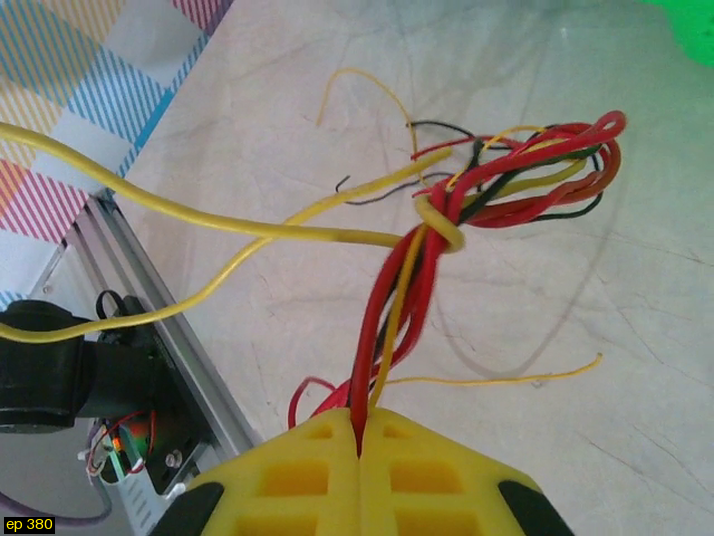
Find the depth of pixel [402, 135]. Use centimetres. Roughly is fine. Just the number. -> 32
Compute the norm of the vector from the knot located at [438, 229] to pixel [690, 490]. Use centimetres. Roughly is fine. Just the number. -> 19
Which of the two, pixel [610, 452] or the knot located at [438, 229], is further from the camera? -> pixel [610, 452]
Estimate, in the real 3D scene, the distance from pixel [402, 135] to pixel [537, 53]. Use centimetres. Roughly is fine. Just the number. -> 10
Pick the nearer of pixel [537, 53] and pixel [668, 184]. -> pixel [668, 184]
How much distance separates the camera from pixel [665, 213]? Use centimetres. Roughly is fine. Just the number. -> 22
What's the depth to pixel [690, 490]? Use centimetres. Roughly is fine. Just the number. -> 18
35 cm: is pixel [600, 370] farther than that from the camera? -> No
